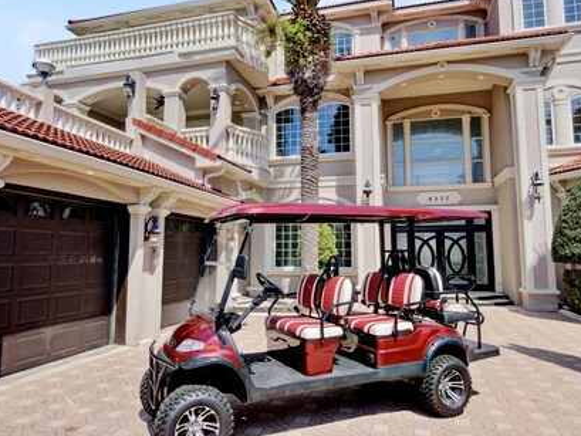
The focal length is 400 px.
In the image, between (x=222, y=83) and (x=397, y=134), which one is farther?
(x=397, y=134)

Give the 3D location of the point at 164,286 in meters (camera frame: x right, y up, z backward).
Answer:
(-2.95, -1.59, -9.46)

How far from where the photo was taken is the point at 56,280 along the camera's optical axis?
660 cm

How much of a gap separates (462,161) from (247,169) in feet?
26.1

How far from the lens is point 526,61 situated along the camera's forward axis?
1263 cm

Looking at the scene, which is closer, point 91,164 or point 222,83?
point 91,164

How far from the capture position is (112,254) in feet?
25.9

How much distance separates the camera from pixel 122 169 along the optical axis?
651 centimetres

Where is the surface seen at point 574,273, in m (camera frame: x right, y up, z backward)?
(7.74, -1.50, -11.04)

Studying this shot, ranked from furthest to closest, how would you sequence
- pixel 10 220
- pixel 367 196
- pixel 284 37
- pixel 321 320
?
pixel 367 196
pixel 284 37
pixel 10 220
pixel 321 320

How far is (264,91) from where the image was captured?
15.3 m

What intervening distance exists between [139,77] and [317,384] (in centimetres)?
907

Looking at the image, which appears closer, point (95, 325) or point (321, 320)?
point (321, 320)

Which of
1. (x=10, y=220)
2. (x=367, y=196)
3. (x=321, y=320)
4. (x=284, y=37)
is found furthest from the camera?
(x=367, y=196)

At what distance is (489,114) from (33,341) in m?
15.1

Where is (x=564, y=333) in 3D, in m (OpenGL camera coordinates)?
(6.17, -2.58, -9.13)

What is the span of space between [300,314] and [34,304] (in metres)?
4.15

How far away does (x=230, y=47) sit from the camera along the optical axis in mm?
12849

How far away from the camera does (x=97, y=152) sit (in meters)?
6.35

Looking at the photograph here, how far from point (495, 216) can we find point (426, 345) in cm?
1116

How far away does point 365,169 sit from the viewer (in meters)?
13.6

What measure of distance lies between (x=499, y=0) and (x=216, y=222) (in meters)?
15.8

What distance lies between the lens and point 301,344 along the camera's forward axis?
4407mm
